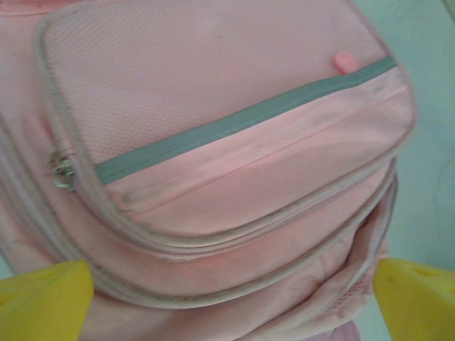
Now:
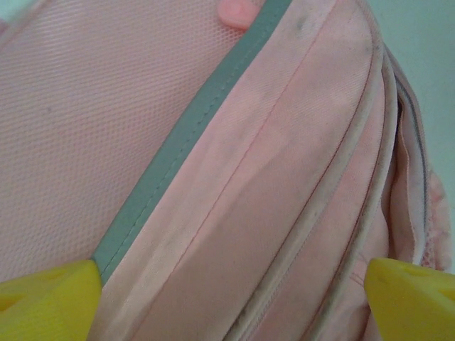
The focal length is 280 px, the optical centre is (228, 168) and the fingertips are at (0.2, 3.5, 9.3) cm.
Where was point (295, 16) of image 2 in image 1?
[376, 84]
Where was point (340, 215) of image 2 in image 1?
[339, 210]
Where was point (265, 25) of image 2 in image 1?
[359, 77]
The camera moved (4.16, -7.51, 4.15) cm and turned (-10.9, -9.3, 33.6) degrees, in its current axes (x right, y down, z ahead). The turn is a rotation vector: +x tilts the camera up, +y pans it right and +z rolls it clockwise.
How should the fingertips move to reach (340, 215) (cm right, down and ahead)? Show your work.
In image 1: (339, 210)
Lens distortion: small
Without the rotation = (339, 210) rotated by (10.9, 9.3, -33.6) degrees = (384, 72)
Shift in y = 72 − 215 = -143 px
Pixels from centre = 72 − 168 = -96 px
Depth = (focal length × move down − pixels from centre × move ahead) ÷ shift = (280 × (-7.51) − (-96) × 4.15) ÷ (-143) = (-2102.8 − (-398.4)) ÷ (-143) = -1704.4 ÷ (-143) = 11.9 cm
Right of the camera = (x − centre x) × depth ÷ focal length = (340 − 228) × 11.9 ÷ 280 = 4.8 cm
Down from the camera = (y − centre y) × depth ÷ focal length = (215 − 168) × 11.9 ÷ 280 = 2.0 cm
From the fingertips = (right, down, depth) − fingertips = (4.8, 2.0, 11.9) − (0.2, 3.5, 9.3) = (4.6, -1.5, 2.6) cm
Would the fingertips close on that exact spot? no
